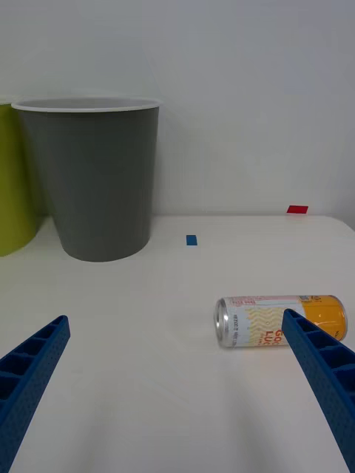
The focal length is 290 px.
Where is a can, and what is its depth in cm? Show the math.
Position in the image: (255, 323)
Opposite edges: (280, 296), (280, 345)
Span in pixels = 345 − 296 = 49 px
Actual span ≈ 5.2 cm
Distance = focal length × actual span / span in pixels = 290 × 5.2 / 49 = 30.8 cm
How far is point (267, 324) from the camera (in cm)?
29.9
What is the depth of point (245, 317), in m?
0.301
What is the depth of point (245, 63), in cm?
48.5
